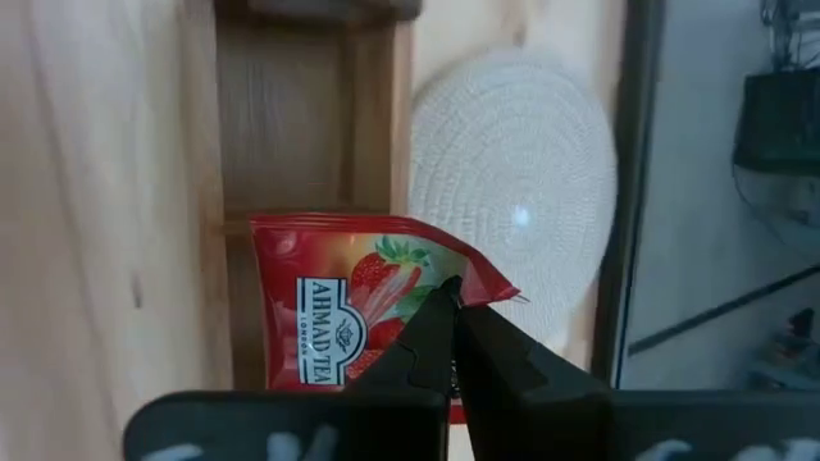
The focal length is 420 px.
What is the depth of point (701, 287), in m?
2.409
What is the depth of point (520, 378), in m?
0.062
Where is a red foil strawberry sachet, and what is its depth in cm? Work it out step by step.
Position in the image: (351, 268)
Edge pixels: (266, 305), (514, 287)
Span in the image = √((514 - 266)² + (305 - 287)²) = 249 px
True span ≈ 6.2 cm
Depth = focal length × true span / span in the image = 420 × 6.2 / 249 = 10.5 cm
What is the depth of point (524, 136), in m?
0.253
